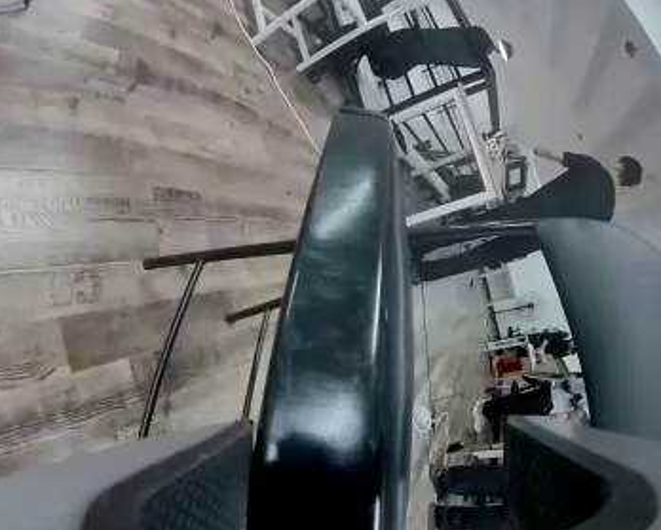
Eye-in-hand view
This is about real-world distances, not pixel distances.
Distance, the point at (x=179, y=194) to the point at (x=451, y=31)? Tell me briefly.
Roughly 2.09 m.

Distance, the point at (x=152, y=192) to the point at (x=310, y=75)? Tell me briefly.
Roughly 1.28 m.

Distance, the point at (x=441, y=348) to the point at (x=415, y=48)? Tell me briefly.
Roughly 2.27 m.

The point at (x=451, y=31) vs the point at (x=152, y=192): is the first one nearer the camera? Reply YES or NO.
NO

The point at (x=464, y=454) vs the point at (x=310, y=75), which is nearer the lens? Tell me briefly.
The closer one is the point at (x=310, y=75).

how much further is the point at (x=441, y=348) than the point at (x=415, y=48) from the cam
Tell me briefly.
Roughly 0.74 m.

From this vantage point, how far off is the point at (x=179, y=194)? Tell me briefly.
Somewhere near 0.73 m.

